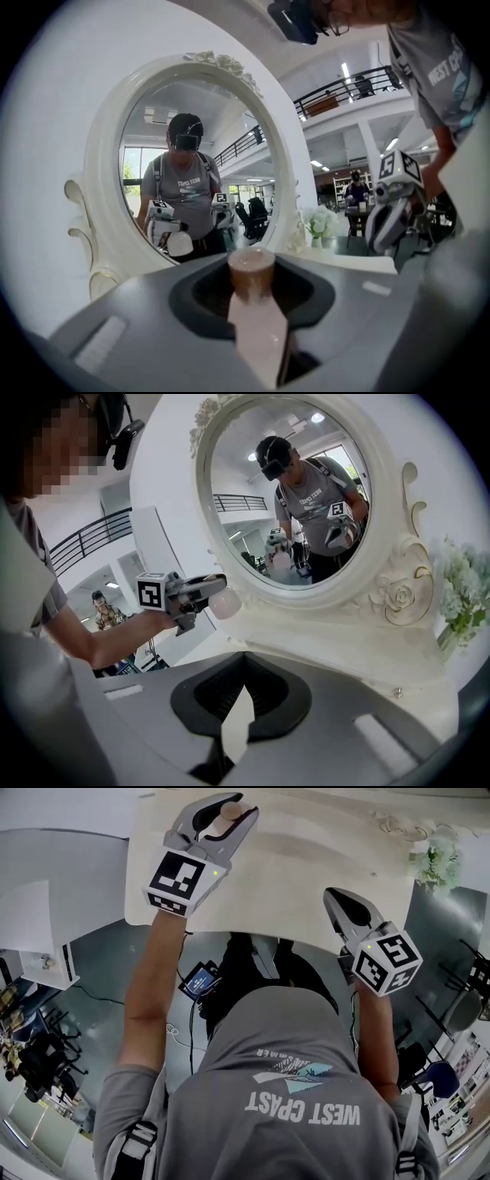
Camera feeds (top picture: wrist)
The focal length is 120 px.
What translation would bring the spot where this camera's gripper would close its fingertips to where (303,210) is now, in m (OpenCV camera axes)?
(0.252, 0.014, 0.388)

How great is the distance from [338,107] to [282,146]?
3333 mm

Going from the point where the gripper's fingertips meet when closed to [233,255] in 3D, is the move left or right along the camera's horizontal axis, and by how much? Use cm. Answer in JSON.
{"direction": "left", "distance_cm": 2.0}

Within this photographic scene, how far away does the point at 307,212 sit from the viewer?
491mm

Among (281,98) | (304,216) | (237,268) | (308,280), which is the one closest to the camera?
(308,280)

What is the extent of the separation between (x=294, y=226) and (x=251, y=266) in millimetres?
400

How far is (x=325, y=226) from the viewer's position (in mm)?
421

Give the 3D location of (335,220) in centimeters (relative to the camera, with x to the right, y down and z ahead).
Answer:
(38.5, 10.7, 42.5)

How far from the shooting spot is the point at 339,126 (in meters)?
2.123

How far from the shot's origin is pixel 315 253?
434 millimetres

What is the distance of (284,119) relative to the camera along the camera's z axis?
59.3 cm

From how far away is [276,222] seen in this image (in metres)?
0.408

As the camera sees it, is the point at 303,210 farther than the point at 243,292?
Yes

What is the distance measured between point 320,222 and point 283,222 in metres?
0.174

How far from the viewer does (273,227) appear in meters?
0.403

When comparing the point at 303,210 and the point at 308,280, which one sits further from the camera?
the point at 303,210

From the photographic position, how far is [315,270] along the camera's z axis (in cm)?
6.5

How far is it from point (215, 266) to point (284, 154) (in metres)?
0.456

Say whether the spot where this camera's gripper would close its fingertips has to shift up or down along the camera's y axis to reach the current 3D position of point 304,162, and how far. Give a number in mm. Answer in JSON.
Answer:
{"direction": "up", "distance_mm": 284}

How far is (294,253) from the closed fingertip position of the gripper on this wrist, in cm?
39.3

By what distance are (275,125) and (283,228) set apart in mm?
399

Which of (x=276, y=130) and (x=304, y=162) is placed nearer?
(x=276, y=130)

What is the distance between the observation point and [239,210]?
273.4cm

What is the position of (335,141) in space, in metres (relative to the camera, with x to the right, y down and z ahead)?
(2.957, -1.807, 3.133)

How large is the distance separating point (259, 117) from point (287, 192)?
12.58 inches

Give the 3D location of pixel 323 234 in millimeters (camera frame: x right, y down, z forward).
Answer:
(341, 175, 447)

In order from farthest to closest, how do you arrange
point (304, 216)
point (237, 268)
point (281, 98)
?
point (281, 98) > point (304, 216) > point (237, 268)
